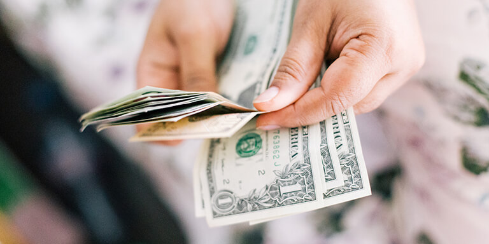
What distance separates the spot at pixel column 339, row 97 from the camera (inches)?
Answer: 7.1 inches
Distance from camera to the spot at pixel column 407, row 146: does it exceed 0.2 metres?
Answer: Yes
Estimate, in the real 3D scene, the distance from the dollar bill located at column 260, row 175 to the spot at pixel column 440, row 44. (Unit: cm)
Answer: 14.9 centimetres
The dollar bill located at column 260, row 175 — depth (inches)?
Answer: 7.9 inches
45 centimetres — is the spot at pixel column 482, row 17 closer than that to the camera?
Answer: Yes
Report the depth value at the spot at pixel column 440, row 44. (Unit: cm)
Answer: 23.8 centimetres
